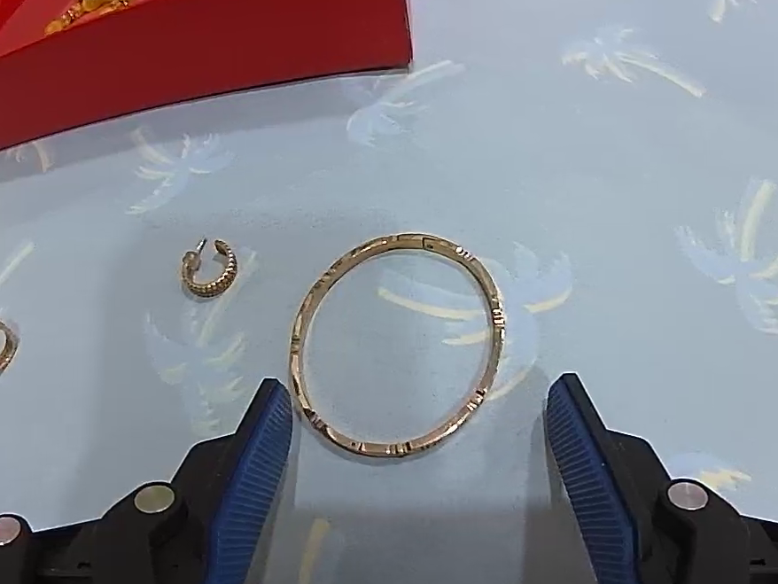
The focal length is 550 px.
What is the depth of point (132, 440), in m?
0.131
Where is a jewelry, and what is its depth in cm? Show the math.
Pixel: (433, 245)
Edges: (314, 427), (479, 262)
Span in the image = √((479 − 314)² + (427 − 262)²) = 233 px
Actual span ≈ 6.2 cm
Depth = focal length × actual span / span in the image = 550 × 6.2 / 233 = 14.6 cm
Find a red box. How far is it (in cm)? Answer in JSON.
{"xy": [281, 20], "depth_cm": 17.5}
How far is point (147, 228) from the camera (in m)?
0.170
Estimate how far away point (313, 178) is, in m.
0.173
